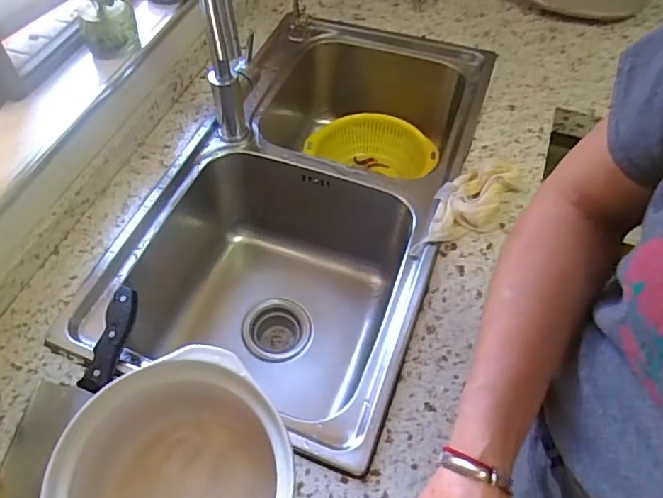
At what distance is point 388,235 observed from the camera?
2.747 feet

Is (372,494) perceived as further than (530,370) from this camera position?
Yes

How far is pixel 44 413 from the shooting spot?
54.0cm

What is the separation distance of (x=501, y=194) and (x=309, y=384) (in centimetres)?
40.8

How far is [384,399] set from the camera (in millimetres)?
569

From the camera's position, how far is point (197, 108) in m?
0.844

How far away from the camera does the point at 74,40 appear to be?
0.701 metres

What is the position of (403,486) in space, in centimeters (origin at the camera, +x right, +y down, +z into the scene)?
(7.0, 23.4, 52.2)

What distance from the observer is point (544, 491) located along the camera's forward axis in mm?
406

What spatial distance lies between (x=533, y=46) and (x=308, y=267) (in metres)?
0.563

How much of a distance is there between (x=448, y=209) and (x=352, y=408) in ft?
0.957

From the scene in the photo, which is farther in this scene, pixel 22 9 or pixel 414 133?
pixel 414 133

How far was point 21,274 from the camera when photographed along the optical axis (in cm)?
62.3

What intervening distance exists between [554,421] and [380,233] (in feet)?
1.636

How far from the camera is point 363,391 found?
59.7 centimetres

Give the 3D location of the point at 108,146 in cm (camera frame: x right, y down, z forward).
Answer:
(-32.2, -14.8, 72.1)

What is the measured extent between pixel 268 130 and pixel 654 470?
933mm

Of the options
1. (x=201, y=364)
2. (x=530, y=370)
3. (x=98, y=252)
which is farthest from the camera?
(x=98, y=252)

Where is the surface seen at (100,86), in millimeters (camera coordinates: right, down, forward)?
(-346, -242, 747)

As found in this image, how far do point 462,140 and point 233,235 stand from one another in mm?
412

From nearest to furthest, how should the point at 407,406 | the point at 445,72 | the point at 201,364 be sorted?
the point at 201,364 → the point at 407,406 → the point at 445,72

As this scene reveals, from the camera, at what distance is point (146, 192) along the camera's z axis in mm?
729
